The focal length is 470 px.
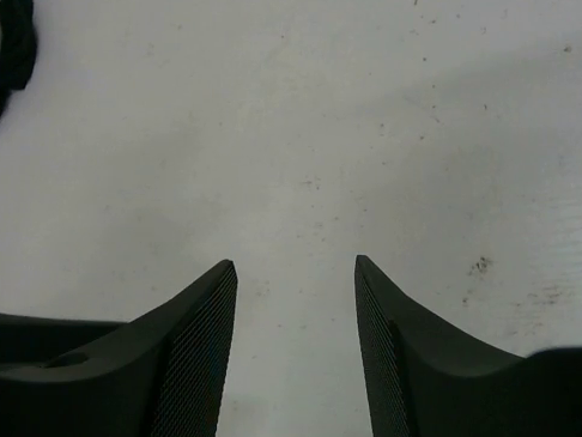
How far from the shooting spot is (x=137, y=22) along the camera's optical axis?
0.475 m

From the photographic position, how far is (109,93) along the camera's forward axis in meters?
0.475

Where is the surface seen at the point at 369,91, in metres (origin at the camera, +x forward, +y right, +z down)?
(0.278, 0.047, -0.076)

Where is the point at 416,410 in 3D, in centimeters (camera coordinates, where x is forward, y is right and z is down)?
(6.8, 1.8, 2.8)

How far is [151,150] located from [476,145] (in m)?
0.275

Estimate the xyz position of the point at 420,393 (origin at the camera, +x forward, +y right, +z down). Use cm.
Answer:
(6.4, 1.8, 2.4)

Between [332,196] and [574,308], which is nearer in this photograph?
[574,308]

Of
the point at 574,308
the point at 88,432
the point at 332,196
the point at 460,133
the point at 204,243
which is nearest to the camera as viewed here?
the point at 88,432

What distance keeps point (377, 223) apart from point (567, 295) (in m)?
0.097

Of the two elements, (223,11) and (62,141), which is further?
(62,141)

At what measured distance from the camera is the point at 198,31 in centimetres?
40.3

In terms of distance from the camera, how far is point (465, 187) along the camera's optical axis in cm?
22.9

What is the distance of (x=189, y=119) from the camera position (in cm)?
38.1

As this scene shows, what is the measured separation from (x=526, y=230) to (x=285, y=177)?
14.9cm

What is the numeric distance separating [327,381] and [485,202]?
12.4cm

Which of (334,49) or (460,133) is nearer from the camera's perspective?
(460,133)

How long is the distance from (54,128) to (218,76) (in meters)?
0.269

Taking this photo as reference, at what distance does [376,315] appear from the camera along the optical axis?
107mm

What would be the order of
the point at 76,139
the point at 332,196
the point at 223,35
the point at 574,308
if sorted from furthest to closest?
the point at 76,139 → the point at 223,35 → the point at 332,196 → the point at 574,308

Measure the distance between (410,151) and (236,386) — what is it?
0.174 m

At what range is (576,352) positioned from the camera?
33 millimetres

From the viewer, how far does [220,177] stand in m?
0.341

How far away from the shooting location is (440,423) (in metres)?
0.055
